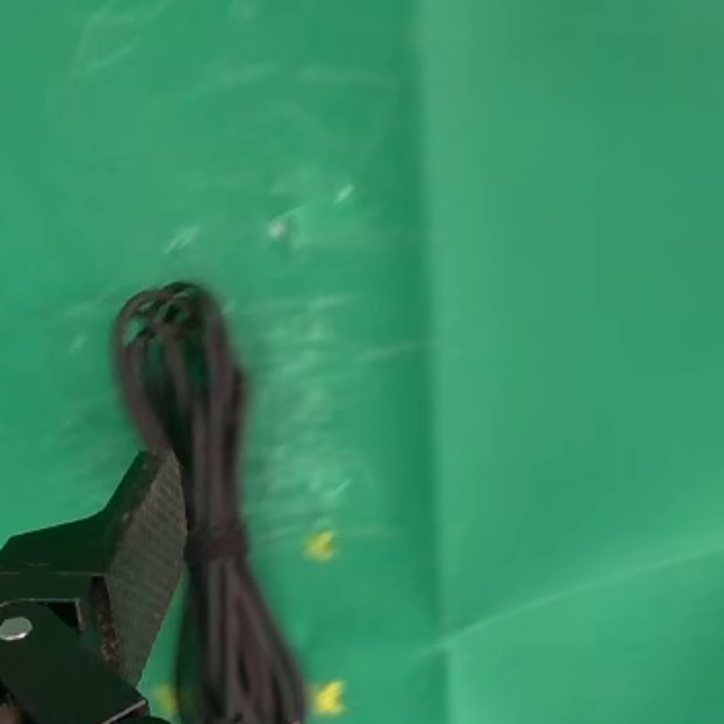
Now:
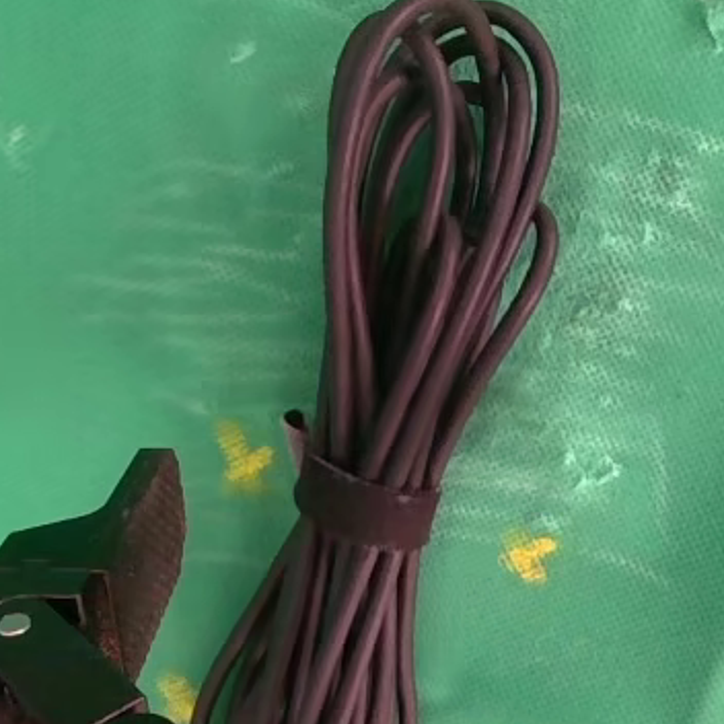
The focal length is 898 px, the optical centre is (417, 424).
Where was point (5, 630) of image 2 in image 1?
on the gripper
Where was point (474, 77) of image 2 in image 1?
[187, 315]
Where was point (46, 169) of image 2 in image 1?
[1, 433]
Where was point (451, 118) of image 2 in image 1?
[174, 343]
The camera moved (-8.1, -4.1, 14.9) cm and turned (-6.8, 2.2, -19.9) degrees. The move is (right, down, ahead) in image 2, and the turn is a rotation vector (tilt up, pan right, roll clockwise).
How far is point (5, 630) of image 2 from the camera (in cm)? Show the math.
In image 1: it moves with the camera, so can't triangulate
Depth ~ 10.5 cm
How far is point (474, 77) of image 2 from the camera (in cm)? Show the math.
In image 1: (187, 315)
Lens distortion: small
Without the rotation = (187, 315) rotated by (6.8, -2.2, 19.9) degrees = (216, 124)
Shift in x = 216 - 474 = -258 px
Pixels from centre = 216 - 417 = -201 px
Depth = (focal length * move right - pixels from centre * move ahead) / shift = (898 * (-8.1) - (-201) * 14.9) / (-258) = (-7273.8 - (-2994.9)) / (-258) = -4278.9 / (-258) = 16.6 cm
